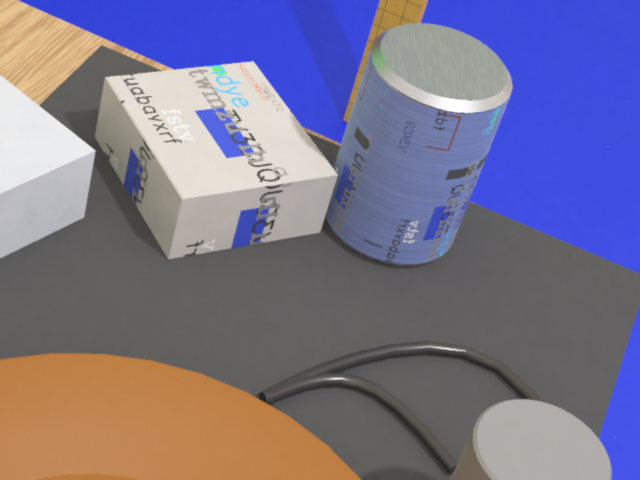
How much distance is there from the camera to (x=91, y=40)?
865mm

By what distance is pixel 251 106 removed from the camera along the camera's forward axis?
78.0 centimetres

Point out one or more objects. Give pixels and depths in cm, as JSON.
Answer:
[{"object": "can", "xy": [416, 142], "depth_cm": 71.8}]

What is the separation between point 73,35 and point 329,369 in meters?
0.291

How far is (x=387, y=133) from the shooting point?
2.370 ft

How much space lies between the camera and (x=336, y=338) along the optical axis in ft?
2.368

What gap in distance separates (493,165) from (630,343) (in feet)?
1.253

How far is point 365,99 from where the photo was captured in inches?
28.72

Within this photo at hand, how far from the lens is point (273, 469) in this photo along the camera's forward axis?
0.630 meters

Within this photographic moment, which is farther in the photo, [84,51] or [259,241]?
[84,51]

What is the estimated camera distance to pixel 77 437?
0.625 metres

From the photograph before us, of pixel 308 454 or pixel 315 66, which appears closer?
pixel 308 454

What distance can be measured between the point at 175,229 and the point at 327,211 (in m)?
0.096

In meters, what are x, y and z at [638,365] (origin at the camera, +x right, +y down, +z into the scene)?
(0.425, 0.168, 1.944)

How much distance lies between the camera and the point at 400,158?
0.726m

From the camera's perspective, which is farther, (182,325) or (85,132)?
(85,132)

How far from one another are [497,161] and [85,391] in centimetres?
164.1

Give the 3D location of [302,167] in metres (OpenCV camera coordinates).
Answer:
(-0.009, -0.037, 0.750)
